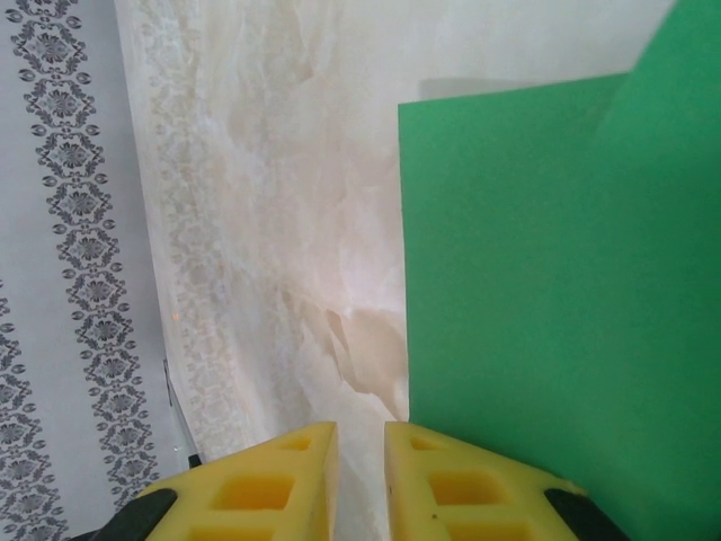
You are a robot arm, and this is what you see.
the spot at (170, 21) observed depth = 24.5cm
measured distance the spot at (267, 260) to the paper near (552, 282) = 12.4cm
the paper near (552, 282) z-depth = 6.1cm
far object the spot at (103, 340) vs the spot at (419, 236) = the spot at (103, 340)
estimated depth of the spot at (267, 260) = 16.9cm
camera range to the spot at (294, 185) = 13.6cm
